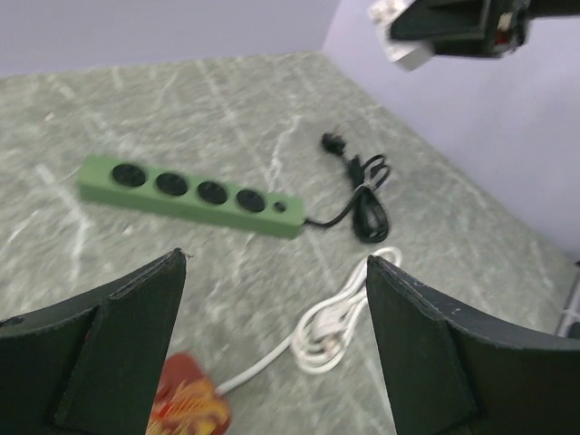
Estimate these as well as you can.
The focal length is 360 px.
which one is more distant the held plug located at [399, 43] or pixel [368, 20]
pixel [368, 20]
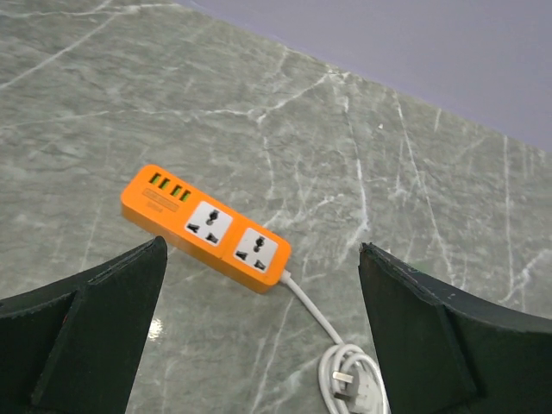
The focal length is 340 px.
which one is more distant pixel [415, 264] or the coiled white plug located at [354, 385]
pixel [415, 264]
